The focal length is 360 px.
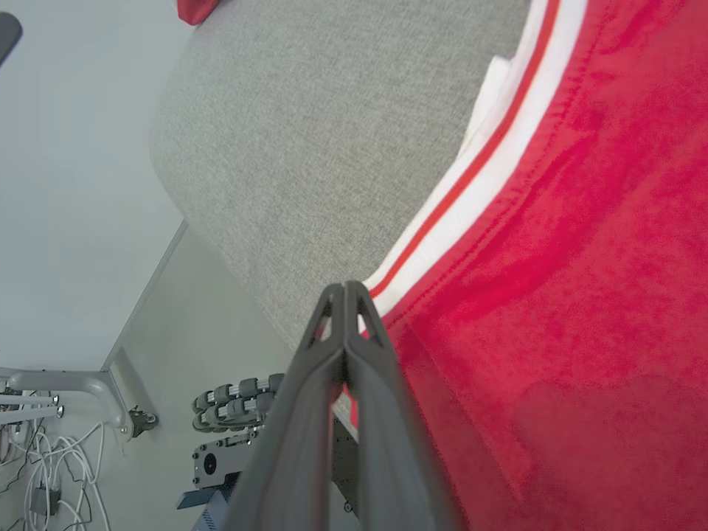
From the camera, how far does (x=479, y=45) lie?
6.19 inches

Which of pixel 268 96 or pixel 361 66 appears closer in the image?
pixel 361 66

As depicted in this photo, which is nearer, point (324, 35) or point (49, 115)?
point (324, 35)

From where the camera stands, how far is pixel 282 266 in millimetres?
206

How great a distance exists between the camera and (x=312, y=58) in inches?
8.84

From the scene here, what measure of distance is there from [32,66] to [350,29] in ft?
1.954

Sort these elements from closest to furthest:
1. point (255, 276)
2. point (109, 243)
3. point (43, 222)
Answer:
point (255, 276), point (43, 222), point (109, 243)

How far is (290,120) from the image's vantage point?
22.4cm

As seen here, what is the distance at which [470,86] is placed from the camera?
155mm

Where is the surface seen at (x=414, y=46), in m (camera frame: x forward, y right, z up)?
(0.178, 0.030, 0.107)

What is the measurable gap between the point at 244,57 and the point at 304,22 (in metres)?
0.065

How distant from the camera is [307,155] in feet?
0.682

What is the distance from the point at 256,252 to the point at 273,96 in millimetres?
107

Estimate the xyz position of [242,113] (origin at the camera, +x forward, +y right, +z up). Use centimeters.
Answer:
(26.1, -8.1, 11.1)

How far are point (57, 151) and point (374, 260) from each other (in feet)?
2.242

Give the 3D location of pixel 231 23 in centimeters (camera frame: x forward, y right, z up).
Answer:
(30.9, -10.8, 21.3)

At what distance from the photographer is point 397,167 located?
6.62 inches

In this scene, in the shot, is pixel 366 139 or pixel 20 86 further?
pixel 20 86

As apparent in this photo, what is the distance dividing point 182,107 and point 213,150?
9.5 centimetres

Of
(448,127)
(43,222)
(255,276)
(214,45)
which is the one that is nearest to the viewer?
(448,127)

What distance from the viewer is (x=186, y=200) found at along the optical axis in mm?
295

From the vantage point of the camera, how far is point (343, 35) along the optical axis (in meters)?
0.213

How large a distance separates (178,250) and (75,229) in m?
0.220
